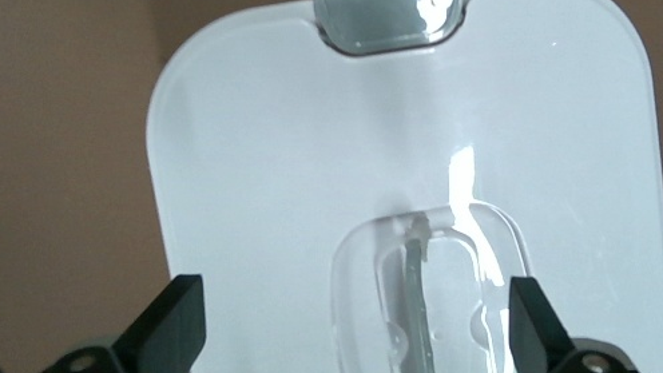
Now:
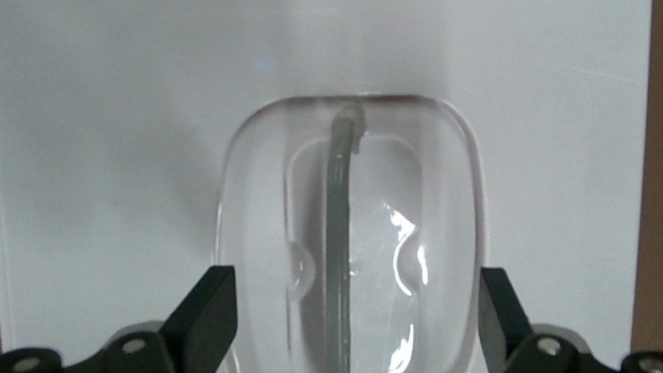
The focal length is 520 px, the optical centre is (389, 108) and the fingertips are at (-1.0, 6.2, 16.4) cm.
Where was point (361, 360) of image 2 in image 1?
out of view
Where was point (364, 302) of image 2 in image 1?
[448, 360]
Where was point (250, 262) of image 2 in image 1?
[359, 339]
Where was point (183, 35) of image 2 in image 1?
[290, 189]
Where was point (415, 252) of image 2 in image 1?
[483, 319]
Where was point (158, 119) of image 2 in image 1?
[281, 250]
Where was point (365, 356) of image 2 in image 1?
out of view
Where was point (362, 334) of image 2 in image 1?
out of view
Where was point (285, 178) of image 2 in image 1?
[377, 276]
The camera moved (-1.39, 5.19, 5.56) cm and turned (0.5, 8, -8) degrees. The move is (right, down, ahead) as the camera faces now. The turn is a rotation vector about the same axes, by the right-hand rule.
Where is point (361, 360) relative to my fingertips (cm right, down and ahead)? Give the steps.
Match in image 1: out of view, so can't triangulate
Estimated depth: about 19.3 cm
Right of the camera = (x - centre x) * depth / focal length = (361 - 389) * 19.3 / 520 = -1.0 cm
Down from the camera = (y - centre y) * depth / focal length = (360 - 108) * 19.3 / 520 = 9.4 cm
Offset = (right, down, depth) - fingertips = (-1.0, 9.4, 19.3) - (-1.0, 6.2, 16.4) = (0.0, 3.2, 2.9) cm
Between the fingers? no
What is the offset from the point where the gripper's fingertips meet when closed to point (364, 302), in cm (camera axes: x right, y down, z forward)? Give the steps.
Match in image 1: (448, 360)
Lens distortion: small
Without the rotation = (448, 360) rotated by (-0.5, -8, 8) degrees = (339, 366)
Parallax in y = 366 - 302 = 64 px
Pixels from centre = 366 - 108 = 258 px
Depth = (focal length * move down - pixels from centre * move ahead) / parallax = (520 * 5.19 - 258 * 5.56) / 64 = (2698.8 - 1434.48) / 64 = 1264.32 / 64 = 19.8 cm
Right of the camera = (x - centre x) * depth / focal length = (364 - 389) * 19.8 / 520 = -1.0 cm
Down from the camera = (y - centre y) * depth / focal length = (302 - 108) * 19.8 / 520 = 7.4 cm
Offset = (right, down, depth) - fingertips = (-1.0, 7.4, 19.8) - (-1.0, 6.2, 16.4) = (0.0, 1.2, 3.4) cm
Between the fingers? no
